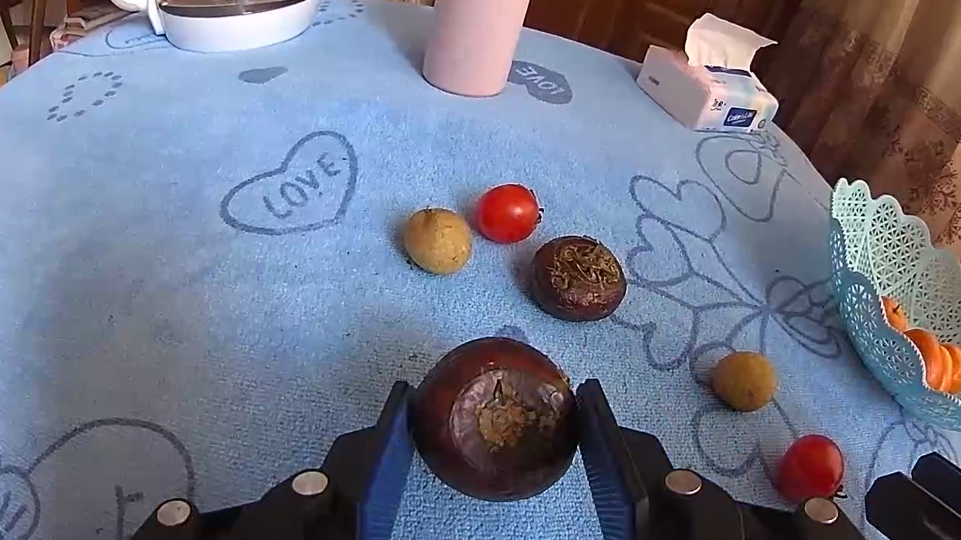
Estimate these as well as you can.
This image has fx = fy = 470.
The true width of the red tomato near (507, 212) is 1.1 inches.
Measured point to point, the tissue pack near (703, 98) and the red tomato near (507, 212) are 10.7 inches apart.
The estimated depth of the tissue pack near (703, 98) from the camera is 14.4 inches.
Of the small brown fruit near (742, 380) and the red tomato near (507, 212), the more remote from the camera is the red tomato.
